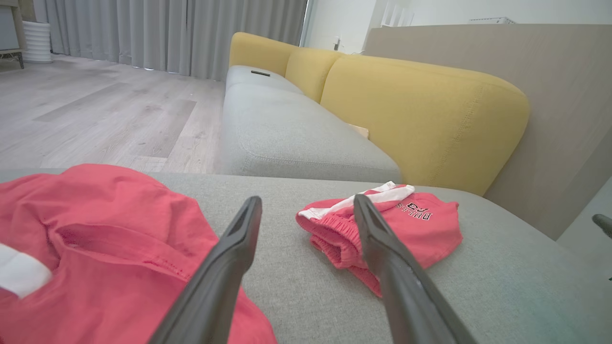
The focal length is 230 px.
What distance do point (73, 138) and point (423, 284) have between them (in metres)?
1.543

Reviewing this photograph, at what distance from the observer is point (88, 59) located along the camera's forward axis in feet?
8.807

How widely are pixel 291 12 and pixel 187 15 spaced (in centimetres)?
133.1

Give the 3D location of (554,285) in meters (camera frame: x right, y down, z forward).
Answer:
(0.381, 0.158, 0.335)

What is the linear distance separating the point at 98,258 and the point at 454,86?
2.909 ft

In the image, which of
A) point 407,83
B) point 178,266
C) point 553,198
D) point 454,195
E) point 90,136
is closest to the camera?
point 178,266

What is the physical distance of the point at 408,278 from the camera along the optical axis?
0.067 m

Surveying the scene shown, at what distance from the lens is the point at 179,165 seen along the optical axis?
1.083m

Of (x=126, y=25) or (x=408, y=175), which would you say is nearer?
(x=408, y=175)

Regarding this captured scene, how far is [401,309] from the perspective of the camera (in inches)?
2.47

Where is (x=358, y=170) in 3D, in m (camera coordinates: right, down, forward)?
(0.161, -0.036, 0.711)

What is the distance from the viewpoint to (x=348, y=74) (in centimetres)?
131.0

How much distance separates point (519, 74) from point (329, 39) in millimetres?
1961

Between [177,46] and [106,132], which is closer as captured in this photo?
[106,132]

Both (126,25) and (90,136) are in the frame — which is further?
(126,25)

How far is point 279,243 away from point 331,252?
0.204ft

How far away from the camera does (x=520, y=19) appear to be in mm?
992

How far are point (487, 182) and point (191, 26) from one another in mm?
3551

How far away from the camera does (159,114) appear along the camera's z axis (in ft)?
5.254

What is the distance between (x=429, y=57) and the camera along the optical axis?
1.171 metres

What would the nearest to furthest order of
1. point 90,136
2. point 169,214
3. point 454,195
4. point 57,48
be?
point 169,214 < point 454,195 < point 90,136 < point 57,48

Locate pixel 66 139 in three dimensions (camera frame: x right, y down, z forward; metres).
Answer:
(-1.125, -0.204, 1.047)

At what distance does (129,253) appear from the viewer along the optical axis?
0.182 meters
